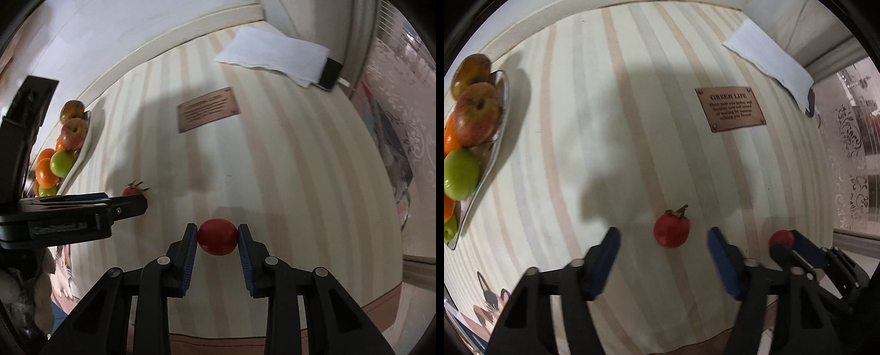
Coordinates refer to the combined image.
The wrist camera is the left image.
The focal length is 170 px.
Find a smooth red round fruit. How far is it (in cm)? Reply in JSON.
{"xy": [217, 236], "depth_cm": 11.0}
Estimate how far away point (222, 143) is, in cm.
17.0
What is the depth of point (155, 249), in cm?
16.4
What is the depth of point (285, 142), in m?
0.151
